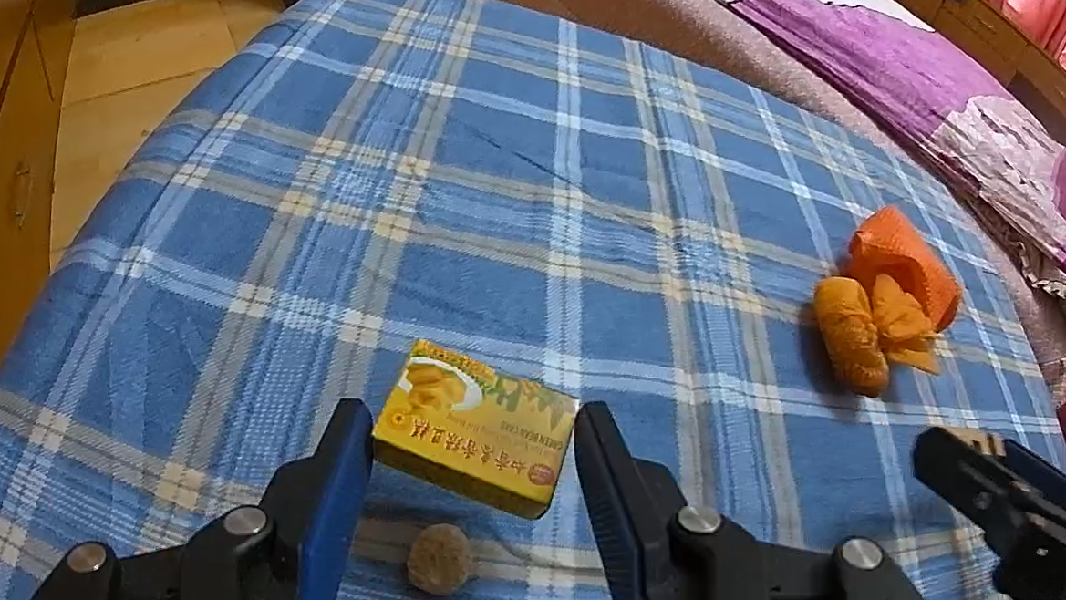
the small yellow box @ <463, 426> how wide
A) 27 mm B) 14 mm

A

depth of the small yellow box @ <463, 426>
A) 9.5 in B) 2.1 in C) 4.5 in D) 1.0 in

C

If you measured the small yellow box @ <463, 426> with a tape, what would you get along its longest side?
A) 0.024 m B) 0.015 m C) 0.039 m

C

